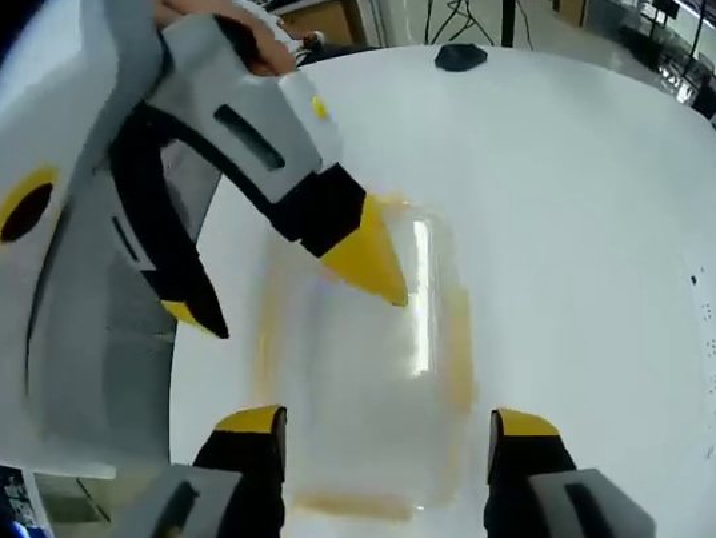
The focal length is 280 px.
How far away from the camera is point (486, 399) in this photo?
0.565 feet

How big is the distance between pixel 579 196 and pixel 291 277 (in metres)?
0.299

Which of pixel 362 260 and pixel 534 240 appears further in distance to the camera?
pixel 534 240

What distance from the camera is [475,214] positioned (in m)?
0.234

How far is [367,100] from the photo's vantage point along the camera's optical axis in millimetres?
343

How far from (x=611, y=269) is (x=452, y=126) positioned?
0.234 meters

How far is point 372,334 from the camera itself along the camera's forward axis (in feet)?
0.699

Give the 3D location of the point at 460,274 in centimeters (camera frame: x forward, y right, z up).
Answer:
(21.5, 8.2, -0.4)

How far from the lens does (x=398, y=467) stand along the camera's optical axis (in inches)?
6.55

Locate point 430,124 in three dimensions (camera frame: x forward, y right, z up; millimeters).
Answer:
(295, 82, 173)

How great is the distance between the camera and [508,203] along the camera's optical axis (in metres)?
0.231

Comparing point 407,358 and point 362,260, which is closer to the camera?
point 362,260

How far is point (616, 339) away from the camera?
15.6 centimetres

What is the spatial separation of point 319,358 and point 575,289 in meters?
0.222

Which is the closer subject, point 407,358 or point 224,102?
point 224,102

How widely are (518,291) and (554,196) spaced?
0.375ft

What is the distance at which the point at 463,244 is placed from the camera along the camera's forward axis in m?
0.225

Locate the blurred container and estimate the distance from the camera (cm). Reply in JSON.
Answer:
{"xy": [368, 361], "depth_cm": 20.5}
